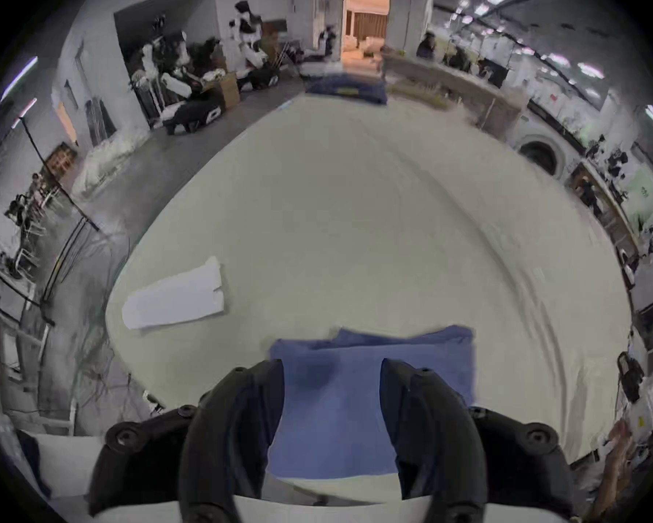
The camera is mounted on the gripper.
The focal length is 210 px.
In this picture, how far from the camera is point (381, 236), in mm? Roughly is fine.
308 millimetres
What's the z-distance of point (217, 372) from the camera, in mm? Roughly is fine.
209 millimetres
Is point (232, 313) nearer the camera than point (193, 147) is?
yes
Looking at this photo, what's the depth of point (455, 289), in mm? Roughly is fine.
268 millimetres
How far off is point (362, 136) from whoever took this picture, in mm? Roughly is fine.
456 millimetres
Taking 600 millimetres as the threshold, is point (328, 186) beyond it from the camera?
no
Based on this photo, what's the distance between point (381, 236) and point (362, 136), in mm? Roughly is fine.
313 millimetres
